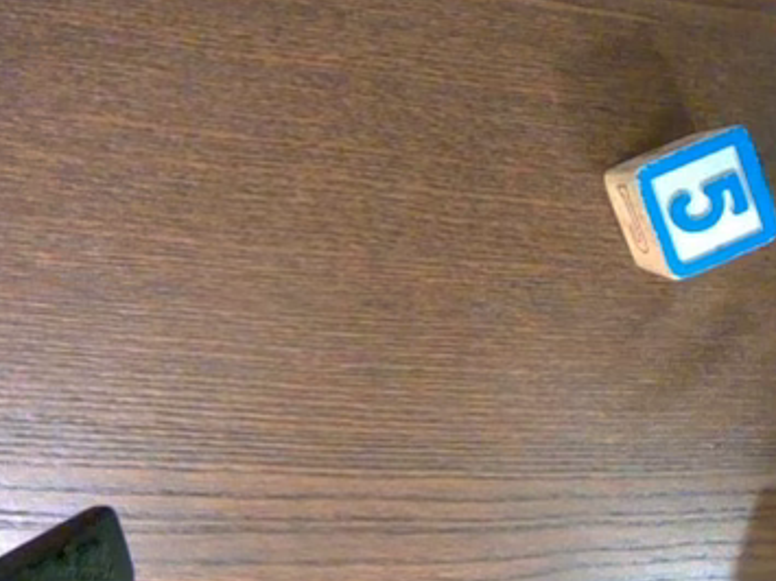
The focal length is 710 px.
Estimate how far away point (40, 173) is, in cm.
19.0
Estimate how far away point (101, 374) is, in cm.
19.8
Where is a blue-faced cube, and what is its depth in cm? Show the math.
Pixel: (691, 195)
Opposite edges: (670, 144), (718, 265)
Apparent size = √((718 − 670)² + (265 − 144)²) = 130 px
True size ≈ 3.2 cm
Depth = focal length × true size / apparent size = 710 × 3.2 / 130 = 17.5 cm
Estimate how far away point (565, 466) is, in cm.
21.3
